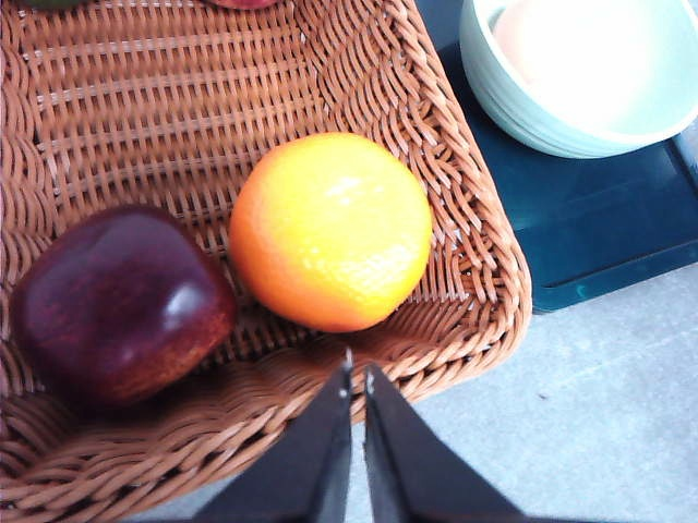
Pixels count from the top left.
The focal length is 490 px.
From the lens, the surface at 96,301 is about 6 inches away.
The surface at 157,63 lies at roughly 9 inches from the camera.
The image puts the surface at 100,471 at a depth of 5 inches.
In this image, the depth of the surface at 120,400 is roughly 6 inches.
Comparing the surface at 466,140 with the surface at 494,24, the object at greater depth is the surface at 494,24.
